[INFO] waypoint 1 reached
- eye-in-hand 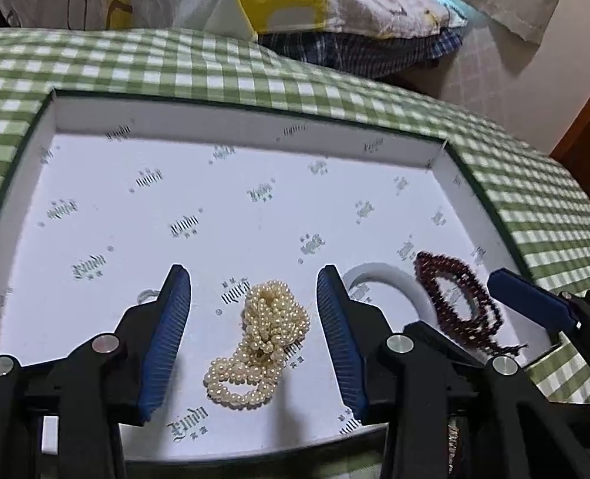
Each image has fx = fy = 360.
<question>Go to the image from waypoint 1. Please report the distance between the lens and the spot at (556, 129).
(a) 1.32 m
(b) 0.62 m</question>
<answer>(a)</answer>
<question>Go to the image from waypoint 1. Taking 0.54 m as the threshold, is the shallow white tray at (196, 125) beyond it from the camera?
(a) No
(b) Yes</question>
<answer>(a)</answer>
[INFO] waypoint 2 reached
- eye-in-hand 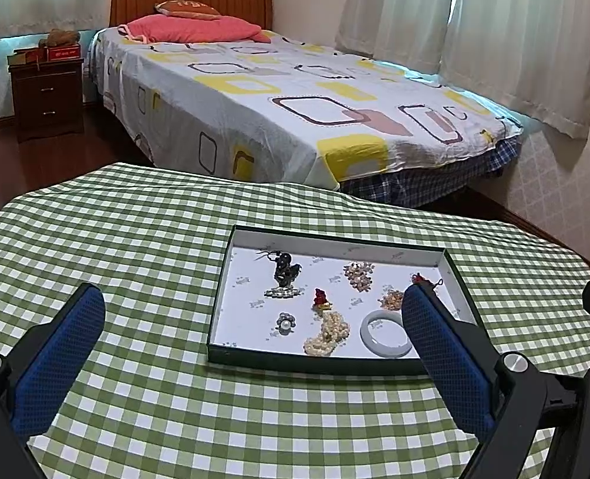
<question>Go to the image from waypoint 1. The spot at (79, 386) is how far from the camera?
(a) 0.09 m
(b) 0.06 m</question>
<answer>(b)</answer>
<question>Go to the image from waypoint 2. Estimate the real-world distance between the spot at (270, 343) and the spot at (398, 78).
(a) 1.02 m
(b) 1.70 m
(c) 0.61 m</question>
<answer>(b)</answer>
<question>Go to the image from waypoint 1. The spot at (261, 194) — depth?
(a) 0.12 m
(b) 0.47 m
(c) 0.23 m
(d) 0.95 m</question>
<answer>(c)</answer>
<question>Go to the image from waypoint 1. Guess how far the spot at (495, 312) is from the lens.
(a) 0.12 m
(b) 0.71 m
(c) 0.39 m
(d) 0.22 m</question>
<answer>(d)</answer>
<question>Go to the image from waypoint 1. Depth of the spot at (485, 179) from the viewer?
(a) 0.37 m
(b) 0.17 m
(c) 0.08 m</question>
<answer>(a)</answer>
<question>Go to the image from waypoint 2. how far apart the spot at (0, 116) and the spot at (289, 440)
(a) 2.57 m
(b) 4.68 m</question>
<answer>(a)</answer>
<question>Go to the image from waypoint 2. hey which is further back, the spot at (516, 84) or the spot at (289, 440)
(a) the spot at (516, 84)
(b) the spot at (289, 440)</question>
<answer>(a)</answer>
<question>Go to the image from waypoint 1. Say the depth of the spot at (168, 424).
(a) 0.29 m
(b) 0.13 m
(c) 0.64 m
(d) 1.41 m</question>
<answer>(b)</answer>
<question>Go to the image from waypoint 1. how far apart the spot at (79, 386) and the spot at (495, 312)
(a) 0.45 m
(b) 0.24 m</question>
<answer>(b)</answer>
